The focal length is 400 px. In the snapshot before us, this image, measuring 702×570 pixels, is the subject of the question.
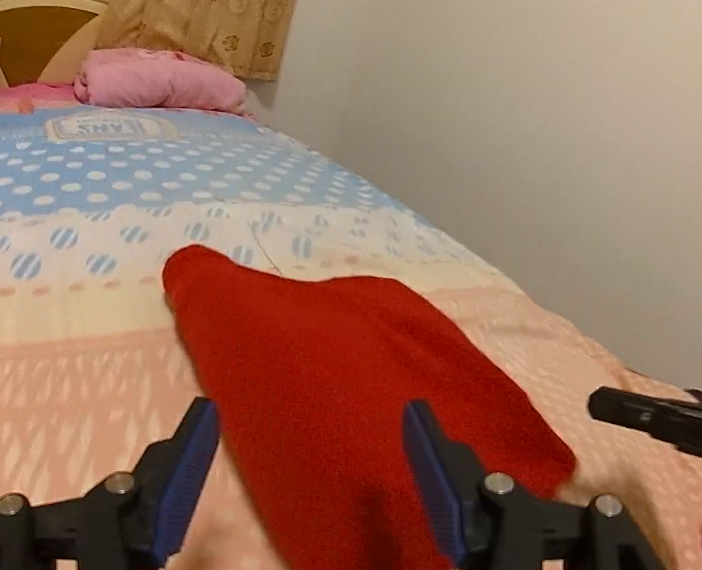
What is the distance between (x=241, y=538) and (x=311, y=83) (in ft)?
6.593

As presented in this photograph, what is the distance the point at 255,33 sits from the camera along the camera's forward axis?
1.443 metres

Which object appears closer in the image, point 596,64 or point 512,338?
point 512,338

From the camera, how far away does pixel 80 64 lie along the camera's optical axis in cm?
108.2

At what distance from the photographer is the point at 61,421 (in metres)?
0.172

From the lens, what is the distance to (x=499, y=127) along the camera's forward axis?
1381 mm

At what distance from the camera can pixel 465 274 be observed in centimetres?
57.3

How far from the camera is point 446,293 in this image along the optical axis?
1.585 feet

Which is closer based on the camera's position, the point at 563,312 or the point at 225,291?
the point at 225,291

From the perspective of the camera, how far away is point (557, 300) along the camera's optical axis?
1.290 meters

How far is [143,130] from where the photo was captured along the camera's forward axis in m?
0.753

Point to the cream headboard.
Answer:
(16, 7)

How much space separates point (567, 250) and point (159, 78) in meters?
1.439

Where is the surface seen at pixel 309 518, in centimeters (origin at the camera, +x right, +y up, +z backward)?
(-1.6, -10.5, -15.5)

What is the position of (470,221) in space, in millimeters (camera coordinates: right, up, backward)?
(489, 260, -1554)

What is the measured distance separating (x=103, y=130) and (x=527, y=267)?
1.394 meters

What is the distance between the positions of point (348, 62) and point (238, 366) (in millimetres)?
2026

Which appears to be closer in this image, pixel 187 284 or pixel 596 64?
pixel 187 284
